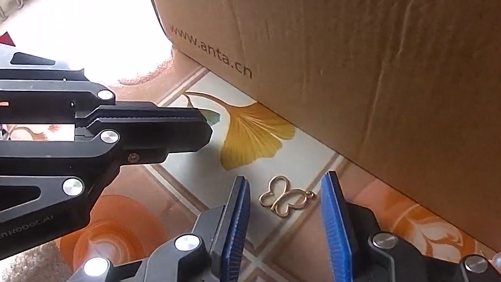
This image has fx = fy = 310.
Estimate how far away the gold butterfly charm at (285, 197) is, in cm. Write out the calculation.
Actual size ≈ 1.8 cm
Opposite edges: (268, 187), (303, 208)
Size in the image = √((303 − 268)² + (208 − 187)²) = 41 px
Depth = focal length × actual size ÷ size in the image = 310 × 1.8 ÷ 41 = 13.6 cm
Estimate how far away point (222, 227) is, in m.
0.09
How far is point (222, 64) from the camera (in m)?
0.17
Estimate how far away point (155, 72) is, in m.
0.19
